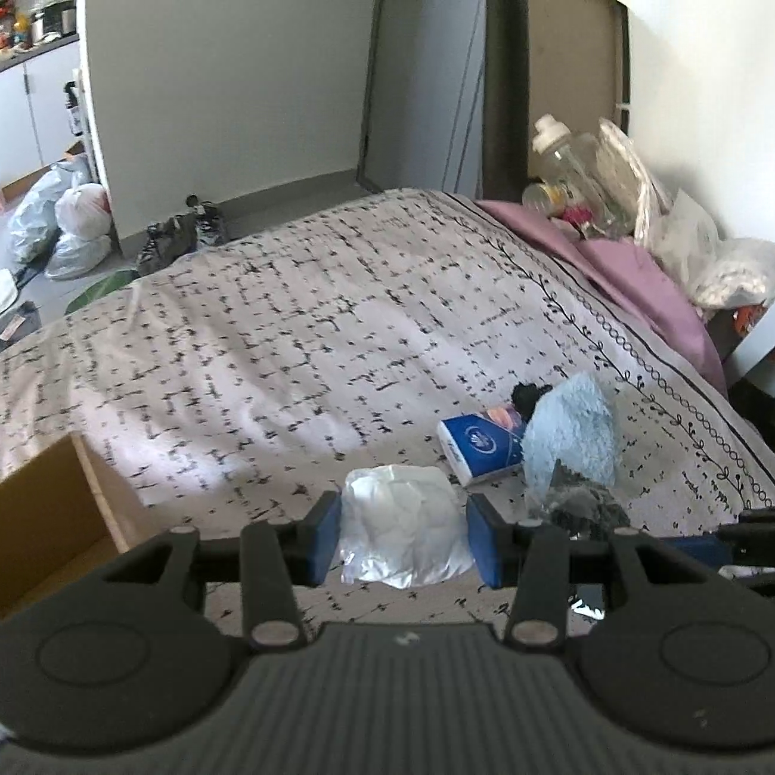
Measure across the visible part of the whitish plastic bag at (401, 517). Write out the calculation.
Physical size: about 4.3 cm
Edges: (395, 465), (410, 586)
Size in pixels = sqrt((410 - 395)^2 + (586 - 465)^2) = 122 px
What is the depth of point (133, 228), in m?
1.15
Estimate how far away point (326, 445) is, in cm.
33.8
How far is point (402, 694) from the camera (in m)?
0.05
